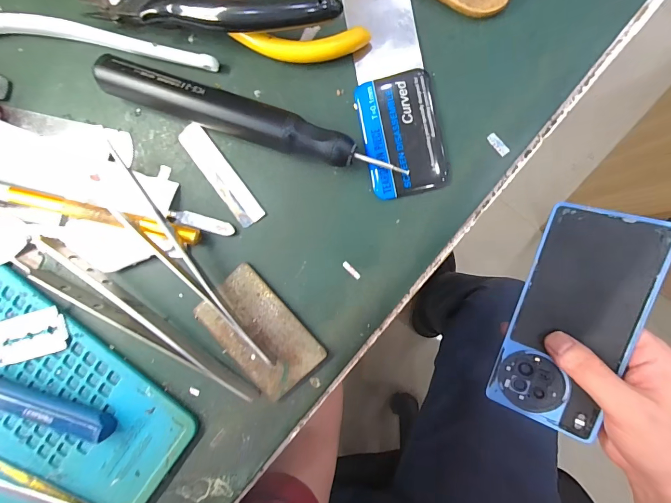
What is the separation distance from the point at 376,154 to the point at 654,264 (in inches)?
8.24

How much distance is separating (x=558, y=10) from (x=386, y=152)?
0.09m

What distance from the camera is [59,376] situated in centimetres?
17.2

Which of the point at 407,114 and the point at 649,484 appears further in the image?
the point at 649,484

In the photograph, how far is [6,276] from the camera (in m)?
0.18

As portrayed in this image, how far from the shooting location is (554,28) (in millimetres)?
152

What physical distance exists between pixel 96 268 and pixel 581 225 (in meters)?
0.30

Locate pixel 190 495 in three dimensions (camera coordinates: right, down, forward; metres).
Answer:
(-0.074, 0.125, 0.170)

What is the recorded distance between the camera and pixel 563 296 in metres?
0.25

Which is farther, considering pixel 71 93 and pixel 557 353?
pixel 557 353

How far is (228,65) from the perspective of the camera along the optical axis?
0.17m

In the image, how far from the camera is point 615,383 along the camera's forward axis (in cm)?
21.7

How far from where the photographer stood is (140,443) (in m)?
0.17

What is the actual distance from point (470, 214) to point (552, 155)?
2.894 feet

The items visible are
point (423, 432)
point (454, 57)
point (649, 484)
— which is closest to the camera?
point (454, 57)

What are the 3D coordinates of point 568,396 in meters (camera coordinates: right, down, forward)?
(0.170, 0.106, 0.247)

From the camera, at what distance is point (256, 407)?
16.5 centimetres

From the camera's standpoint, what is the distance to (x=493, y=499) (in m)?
0.39

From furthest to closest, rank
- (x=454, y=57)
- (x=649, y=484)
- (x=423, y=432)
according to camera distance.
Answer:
(x=423, y=432)
(x=649, y=484)
(x=454, y=57)

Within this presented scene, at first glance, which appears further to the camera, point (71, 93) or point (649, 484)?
point (649, 484)

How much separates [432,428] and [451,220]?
35.8 centimetres

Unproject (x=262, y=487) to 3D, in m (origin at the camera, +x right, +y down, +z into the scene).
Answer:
(-0.059, 0.193, 0.271)

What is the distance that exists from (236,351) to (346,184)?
0.10 m
